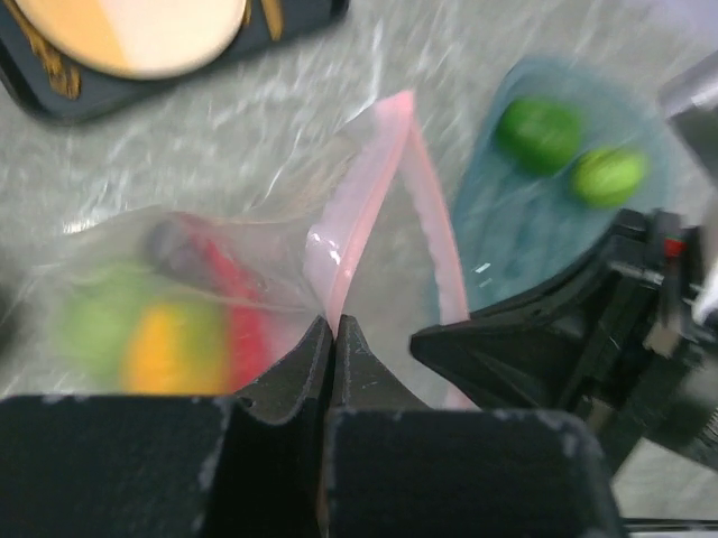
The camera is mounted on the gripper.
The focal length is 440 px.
In camera coordinates, point column 22, row 131 has a depth of 386 mm.
Point column 595, row 104 is at a depth of 593 mm.
Weighing point column 689, row 377 against point column 607, row 405 for camera distance, the nearer is point column 689, row 377.
The distance between the lens and point column 613, row 163 is 505 mm.
